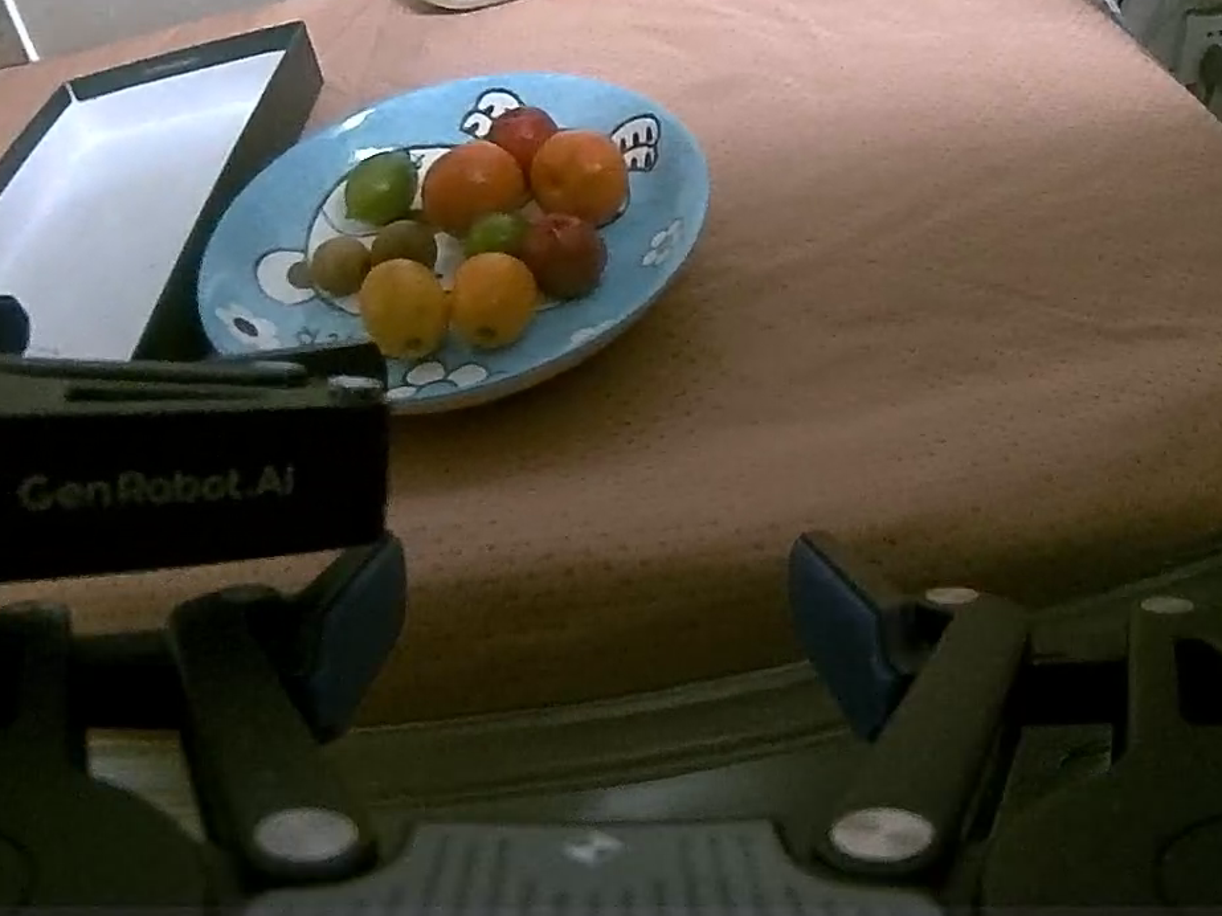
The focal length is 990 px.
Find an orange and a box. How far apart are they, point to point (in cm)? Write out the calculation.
Orange: pixel (577, 176), depth ~ 37.7 cm
Box: pixel (99, 212), depth ~ 48.5 cm
Offset in the image plane ~ 26.2 cm
Depth offset = 48.5 - 37.7 = 10.8 cm
Total distance = sqrt(offset in the image plane**2 + depth offset**2) = sqrt(26.2**2 + 10.8**2) = 28.3 cm
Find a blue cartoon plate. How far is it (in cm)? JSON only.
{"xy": [261, 302], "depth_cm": 38.2}
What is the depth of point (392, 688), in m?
0.259
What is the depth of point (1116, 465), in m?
0.262
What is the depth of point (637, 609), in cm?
26.2
